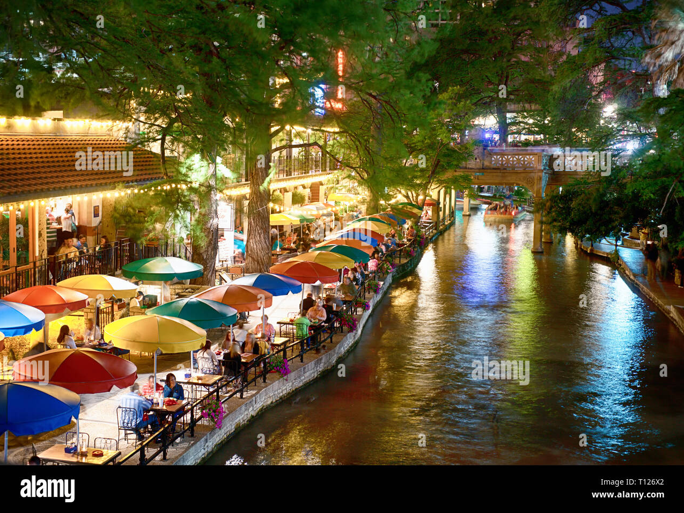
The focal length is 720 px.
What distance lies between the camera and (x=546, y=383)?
18842mm

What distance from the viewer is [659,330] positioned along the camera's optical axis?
82.5 feet

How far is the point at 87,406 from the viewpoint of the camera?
13.1 metres

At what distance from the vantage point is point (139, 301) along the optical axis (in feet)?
64.2

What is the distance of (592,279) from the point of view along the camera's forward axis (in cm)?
3621

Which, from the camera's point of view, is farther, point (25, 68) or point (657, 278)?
point (657, 278)

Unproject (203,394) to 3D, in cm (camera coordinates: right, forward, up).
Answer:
(-274, 1422, -272)

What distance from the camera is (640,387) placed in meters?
18.8

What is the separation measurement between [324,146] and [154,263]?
10746mm

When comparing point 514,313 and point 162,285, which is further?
point 514,313

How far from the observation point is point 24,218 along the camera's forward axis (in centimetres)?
1800

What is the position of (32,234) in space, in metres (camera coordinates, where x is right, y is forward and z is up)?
(-7.83, 18.24, 0.55)

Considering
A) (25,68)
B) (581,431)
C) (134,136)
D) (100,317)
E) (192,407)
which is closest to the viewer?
(25,68)

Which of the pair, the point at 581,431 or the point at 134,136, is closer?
the point at 581,431

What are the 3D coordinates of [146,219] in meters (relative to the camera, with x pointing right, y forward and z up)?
(-5.27, 19.38, 1.00)

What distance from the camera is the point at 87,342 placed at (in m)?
16.1

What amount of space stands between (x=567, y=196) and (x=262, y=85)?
20966 mm

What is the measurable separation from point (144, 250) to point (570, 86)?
20.2 m

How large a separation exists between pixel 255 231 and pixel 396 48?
794 cm

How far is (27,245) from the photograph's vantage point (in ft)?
59.5

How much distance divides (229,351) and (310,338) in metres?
3.83

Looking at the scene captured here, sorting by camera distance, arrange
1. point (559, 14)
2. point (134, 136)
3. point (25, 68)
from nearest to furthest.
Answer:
point (25, 68) → point (134, 136) → point (559, 14)

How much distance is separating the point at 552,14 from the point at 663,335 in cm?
1510
